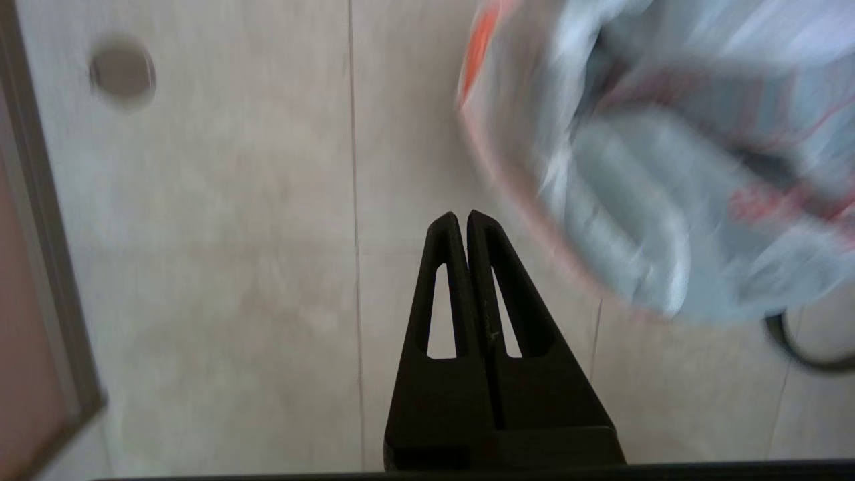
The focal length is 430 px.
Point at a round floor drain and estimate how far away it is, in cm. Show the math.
Location: (123, 71)
Endpoints: (120, 39), (123, 106)
Size in pixels = sqrt((123 - 120)**2 + (106 - 39)**2) = 67 px
Physical size ~ 6.3 cm
Distance from the camera = focal length * physical size / size in pixels = 430 * 6.3 / 67 = 40.4 cm
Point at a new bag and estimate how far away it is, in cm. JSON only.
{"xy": [668, 166], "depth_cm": 27.4}
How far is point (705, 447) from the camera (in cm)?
64.2
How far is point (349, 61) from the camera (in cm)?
45.1
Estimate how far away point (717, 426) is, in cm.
63.4
